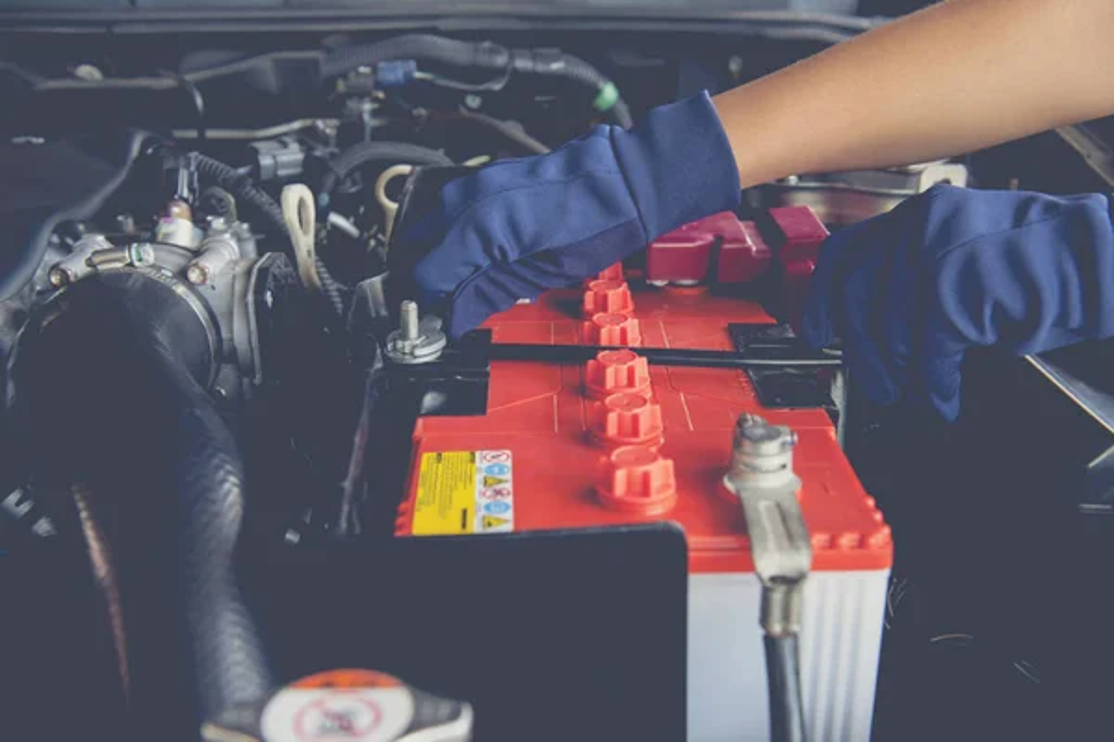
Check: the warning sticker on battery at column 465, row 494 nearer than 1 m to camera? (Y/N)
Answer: Y
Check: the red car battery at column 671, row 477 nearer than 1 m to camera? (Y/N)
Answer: Y
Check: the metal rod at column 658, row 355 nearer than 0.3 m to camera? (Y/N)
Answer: N
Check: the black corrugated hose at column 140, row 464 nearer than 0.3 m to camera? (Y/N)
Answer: N
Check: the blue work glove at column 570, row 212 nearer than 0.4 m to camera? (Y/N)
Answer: N
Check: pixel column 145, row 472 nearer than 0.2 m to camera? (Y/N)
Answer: N
